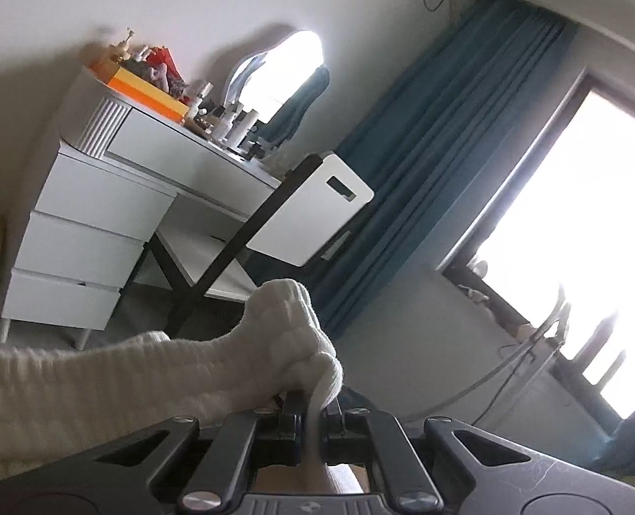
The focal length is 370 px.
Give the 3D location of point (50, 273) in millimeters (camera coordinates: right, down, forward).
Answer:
(-737, 17, 827)

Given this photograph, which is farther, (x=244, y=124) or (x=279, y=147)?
(x=279, y=147)

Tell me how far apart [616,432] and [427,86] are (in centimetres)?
177.0

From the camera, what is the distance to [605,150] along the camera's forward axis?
138.4cm

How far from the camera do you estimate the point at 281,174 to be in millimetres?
1526

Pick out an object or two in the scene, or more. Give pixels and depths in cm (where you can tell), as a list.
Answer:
- mirror (278,75)
- white chair (308,208): 113.3 cm
- white dresser (100,218): 85.5 cm
- white ribbed sock (120,381)

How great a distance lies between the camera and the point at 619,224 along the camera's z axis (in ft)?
4.225

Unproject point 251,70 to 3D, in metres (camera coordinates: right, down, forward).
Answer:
(-0.258, -0.762, 1.336)

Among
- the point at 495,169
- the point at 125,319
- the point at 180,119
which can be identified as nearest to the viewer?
the point at 180,119

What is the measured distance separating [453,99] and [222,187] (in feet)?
4.095

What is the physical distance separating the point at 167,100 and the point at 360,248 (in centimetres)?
106.1

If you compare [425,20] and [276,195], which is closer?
[276,195]

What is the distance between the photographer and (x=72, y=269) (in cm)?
87.2

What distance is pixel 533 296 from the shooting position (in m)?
1.447

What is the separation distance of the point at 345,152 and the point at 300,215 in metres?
0.862

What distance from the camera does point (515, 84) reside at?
4.898 ft

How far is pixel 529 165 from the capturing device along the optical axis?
5.123 ft

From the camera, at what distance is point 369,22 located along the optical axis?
58.88 inches
